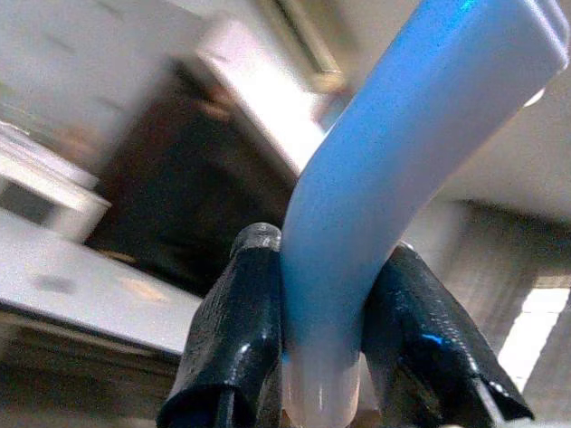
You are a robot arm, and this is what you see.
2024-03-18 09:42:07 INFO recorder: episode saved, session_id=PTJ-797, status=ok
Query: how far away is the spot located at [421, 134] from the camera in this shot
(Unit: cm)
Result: Roughly 6.0 centimeters from the viewpoint.
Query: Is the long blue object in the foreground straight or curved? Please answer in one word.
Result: Curved
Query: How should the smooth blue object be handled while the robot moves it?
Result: Grip it firmly and move steadily.
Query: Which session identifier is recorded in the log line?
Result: The recorded session identifier is PTJ-797.
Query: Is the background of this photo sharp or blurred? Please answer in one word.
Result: Blurred
